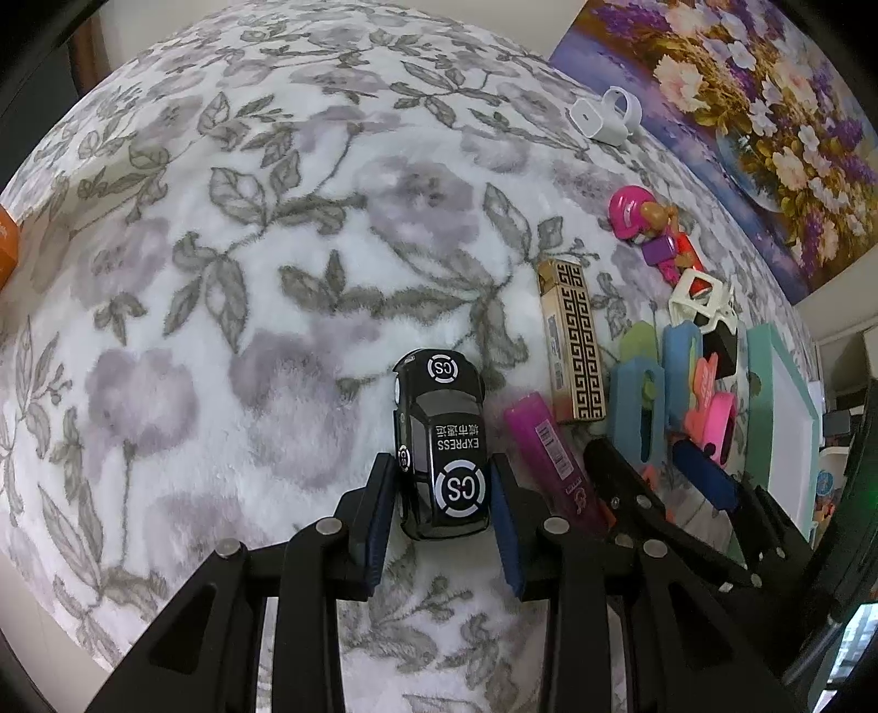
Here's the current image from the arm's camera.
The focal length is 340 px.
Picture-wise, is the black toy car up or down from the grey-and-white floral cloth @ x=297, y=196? Down
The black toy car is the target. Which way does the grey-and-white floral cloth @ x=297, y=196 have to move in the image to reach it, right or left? Right
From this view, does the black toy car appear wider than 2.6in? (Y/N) N
